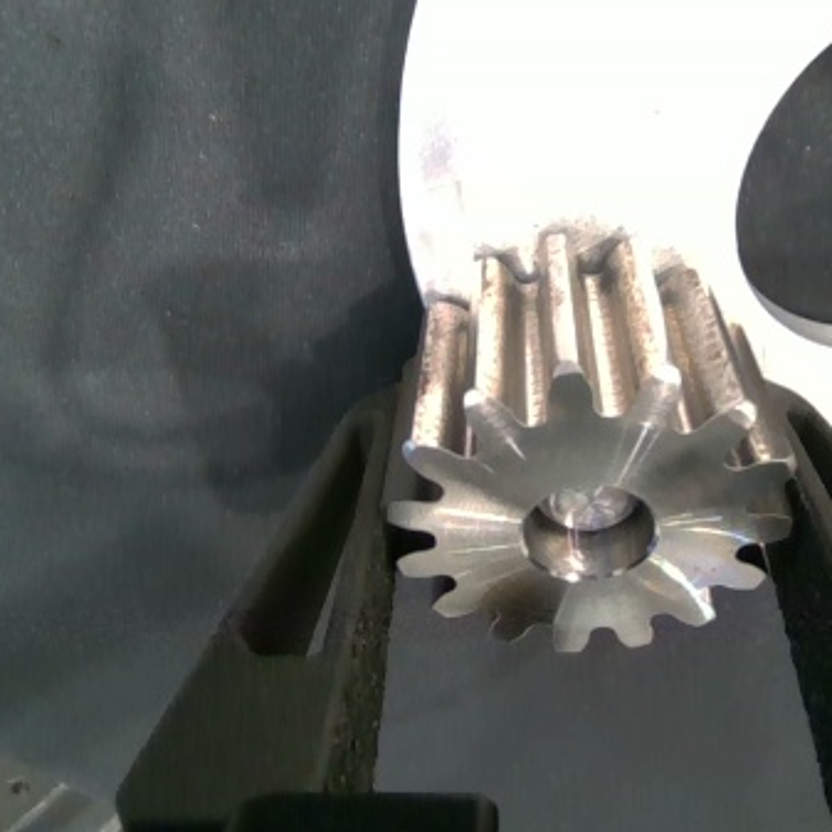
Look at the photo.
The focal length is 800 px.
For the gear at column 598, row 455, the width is 4.4 centimetres.
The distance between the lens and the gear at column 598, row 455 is 9.1 centimetres.
